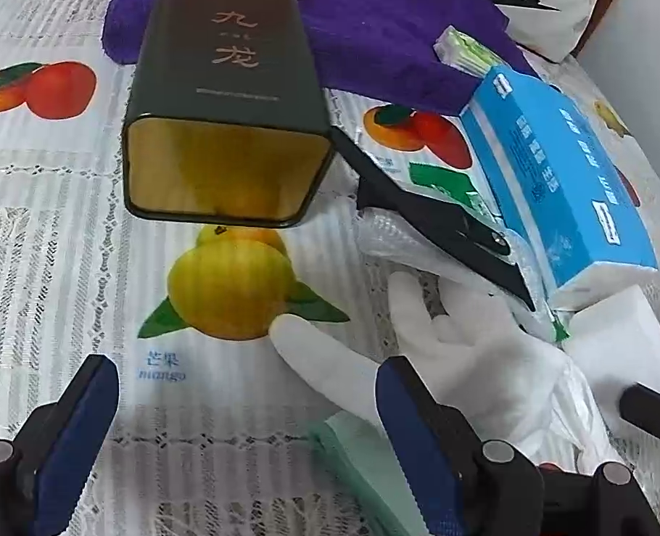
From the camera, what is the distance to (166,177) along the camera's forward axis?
16.3cm

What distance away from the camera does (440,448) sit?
0.267 feet

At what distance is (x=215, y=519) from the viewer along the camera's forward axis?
0.134 m

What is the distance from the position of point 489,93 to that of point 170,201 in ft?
0.735

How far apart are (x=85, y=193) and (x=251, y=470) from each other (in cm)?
13.8

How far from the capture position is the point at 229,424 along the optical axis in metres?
0.153

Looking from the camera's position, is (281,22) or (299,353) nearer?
(299,353)

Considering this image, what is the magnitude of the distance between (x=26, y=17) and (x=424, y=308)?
31.7cm

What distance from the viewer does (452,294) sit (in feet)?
0.634

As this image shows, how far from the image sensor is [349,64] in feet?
0.857

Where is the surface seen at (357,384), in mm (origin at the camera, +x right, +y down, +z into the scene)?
(11, 42, 156)

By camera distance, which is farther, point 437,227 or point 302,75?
point 437,227

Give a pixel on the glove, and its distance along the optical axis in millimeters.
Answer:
(458, 346), 165 millimeters

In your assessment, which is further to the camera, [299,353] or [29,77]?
[29,77]

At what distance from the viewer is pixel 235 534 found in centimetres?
13.3

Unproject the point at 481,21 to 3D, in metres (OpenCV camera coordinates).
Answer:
(0.171, -0.251, 0.398)

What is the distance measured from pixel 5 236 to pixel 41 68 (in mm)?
122

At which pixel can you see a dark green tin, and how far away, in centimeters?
(226,106), 14.7 centimeters

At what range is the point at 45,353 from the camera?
13.8cm
